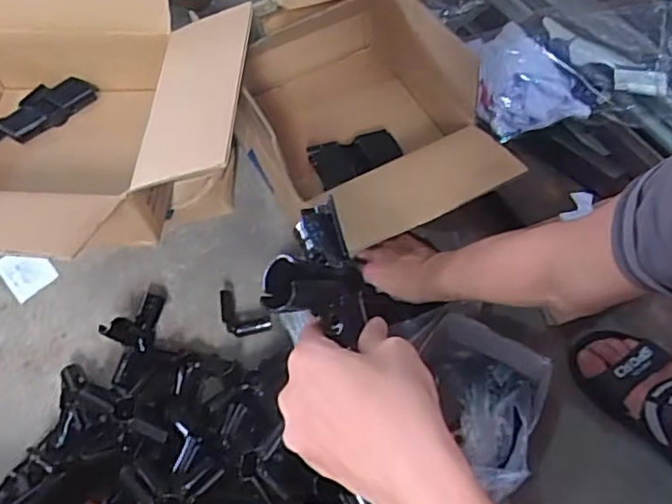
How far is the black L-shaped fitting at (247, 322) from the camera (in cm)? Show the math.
Opposite edges: (219, 293), (271, 329)
Physical size ≈ 9.1 cm
Size in pixels = √((271 - 219)² + (329 - 293)²) = 63 px
Focal length ≈ 620 px
Depth = focal length × physical size / size in pixels = 620 × 9.1 / 63 = 89.6 cm
